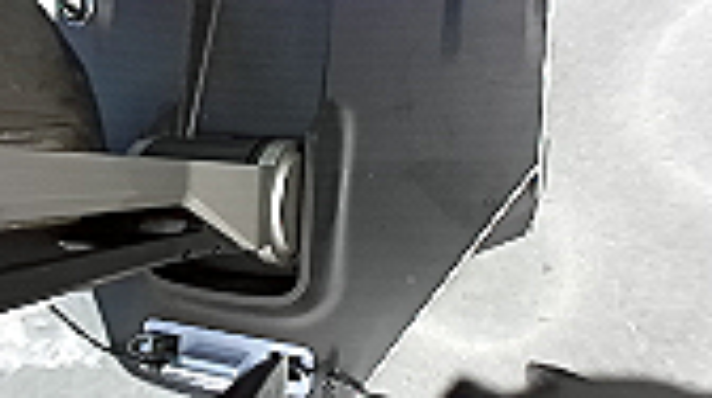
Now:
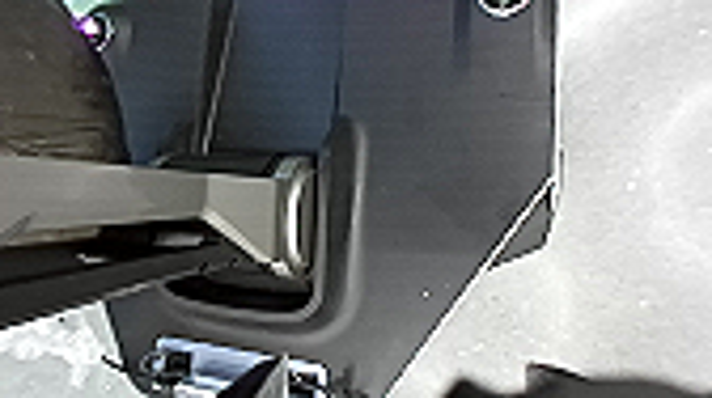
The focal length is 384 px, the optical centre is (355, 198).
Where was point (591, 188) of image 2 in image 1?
[583, 139]
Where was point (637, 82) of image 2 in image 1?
[622, 25]
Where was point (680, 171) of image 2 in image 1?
[672, 112]
